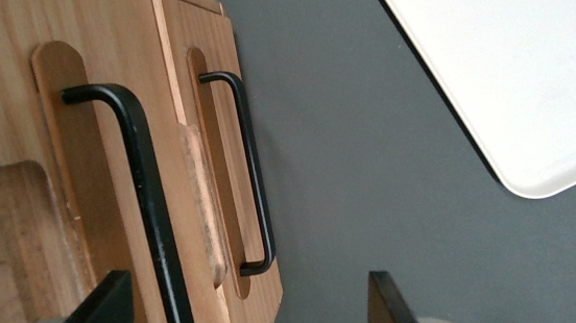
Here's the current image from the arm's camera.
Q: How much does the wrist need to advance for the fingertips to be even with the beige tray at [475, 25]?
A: It's 0.243m.
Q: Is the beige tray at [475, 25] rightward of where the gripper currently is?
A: Yep.
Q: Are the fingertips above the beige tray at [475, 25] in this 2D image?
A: Nope.
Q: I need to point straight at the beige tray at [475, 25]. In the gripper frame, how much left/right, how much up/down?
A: It's 0.201m right and 0.133m up in the gripper's frame.
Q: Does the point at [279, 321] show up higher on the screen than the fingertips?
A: Nope.
